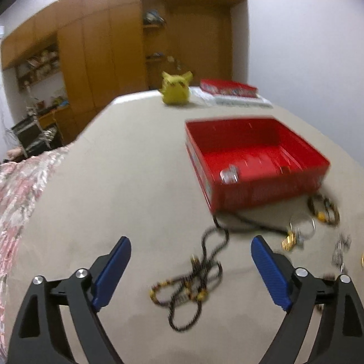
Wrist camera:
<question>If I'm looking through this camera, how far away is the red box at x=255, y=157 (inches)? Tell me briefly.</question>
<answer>The red box at x=255, y=157 sits 14.6 in from the camera.</answer>
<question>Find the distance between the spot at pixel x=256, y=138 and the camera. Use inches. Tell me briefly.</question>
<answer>The spot at pixel x=256, y=138 lies at roughly 16.8 in from the camera.</answer>
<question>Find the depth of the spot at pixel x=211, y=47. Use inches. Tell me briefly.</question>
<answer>The spot at pixel x=211, y=47 is at a depth of 81.8 in.</answer>
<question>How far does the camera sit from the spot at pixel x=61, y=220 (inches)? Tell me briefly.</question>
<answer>The range from the camera to the spot at pixel x=61, y=220 is 10.3 in.</answer>
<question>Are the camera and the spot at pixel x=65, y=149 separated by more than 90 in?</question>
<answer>No</answer>
